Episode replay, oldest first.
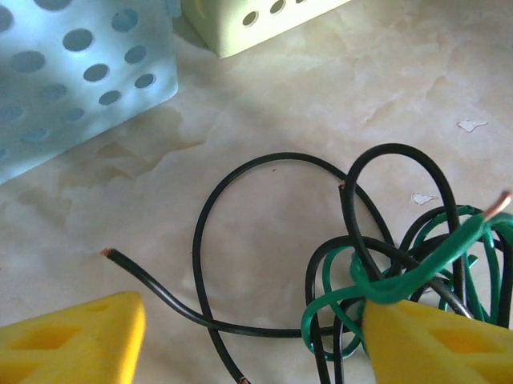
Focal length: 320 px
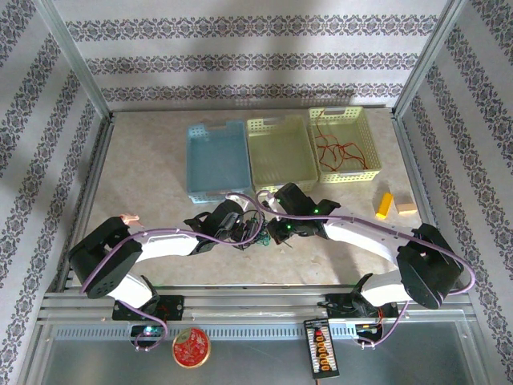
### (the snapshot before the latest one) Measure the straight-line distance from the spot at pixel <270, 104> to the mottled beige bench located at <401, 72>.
7.5 cm

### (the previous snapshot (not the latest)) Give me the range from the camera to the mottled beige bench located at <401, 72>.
16.7 cm

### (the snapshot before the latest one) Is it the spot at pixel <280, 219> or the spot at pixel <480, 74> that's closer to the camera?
the spot at pixel <280, 219>

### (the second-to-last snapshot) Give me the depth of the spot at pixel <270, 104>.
15.3 cm

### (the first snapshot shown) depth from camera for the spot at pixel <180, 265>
12.7 cm

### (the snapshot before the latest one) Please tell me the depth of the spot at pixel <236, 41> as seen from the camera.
14.8 cm

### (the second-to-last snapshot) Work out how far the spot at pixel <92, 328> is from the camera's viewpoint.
6.9 cm

